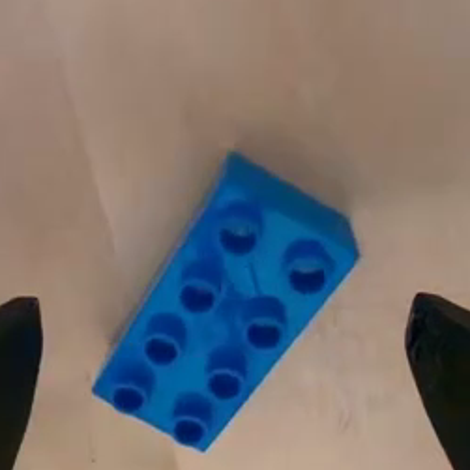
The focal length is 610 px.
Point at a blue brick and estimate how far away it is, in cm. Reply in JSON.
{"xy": [227, 300], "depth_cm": 13.9}
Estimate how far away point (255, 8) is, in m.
0.13
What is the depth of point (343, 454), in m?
0.17
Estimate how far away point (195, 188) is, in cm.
14.6
